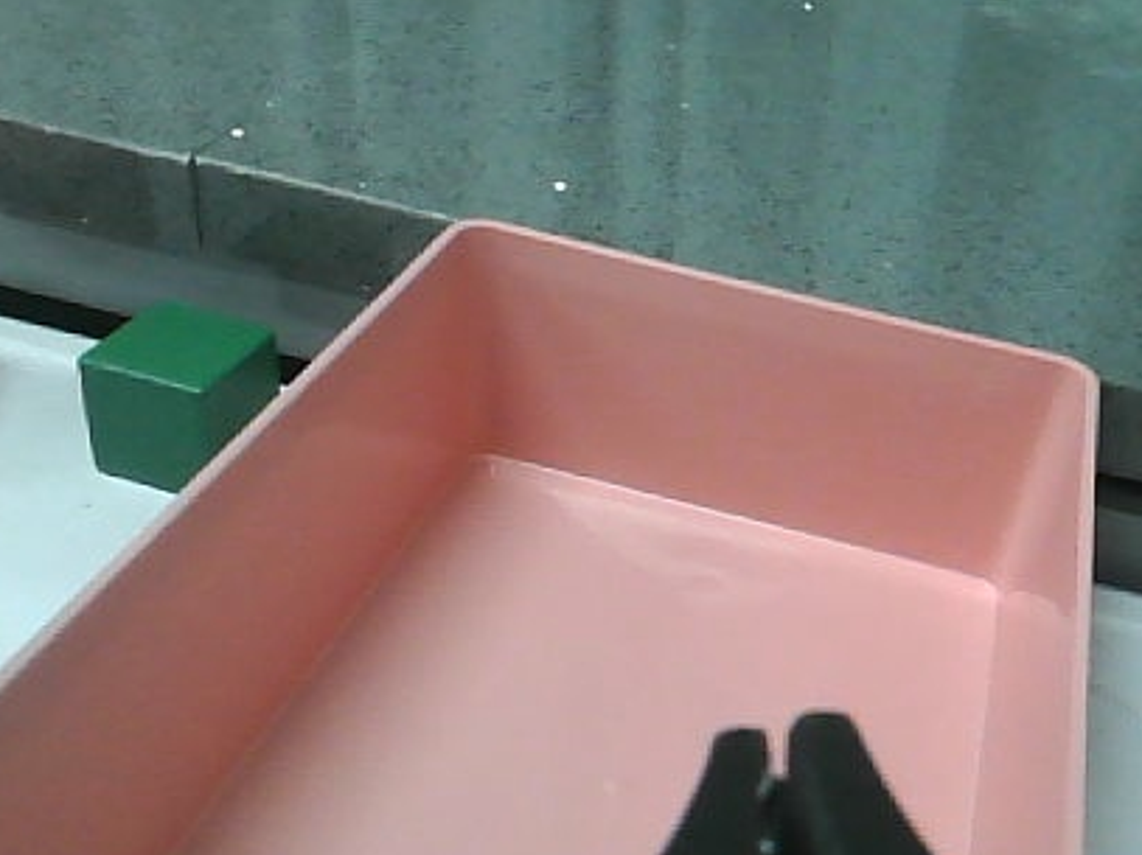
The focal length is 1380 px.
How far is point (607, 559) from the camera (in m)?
0.516
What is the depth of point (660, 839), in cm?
41.3
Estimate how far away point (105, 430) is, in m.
0.510
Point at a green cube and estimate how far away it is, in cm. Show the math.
Position in the image: (180, 377)
Opposite edges: (95, 457), (234, 319)
Size in the image = √((234 - 95)² + (457 - 319)²) = 196 px
Actual size ≈ 7.2 cm
Distance from the camera = focal length · actual size / size in the image = 1380 · 7.2 / 196 = 50.7 cm
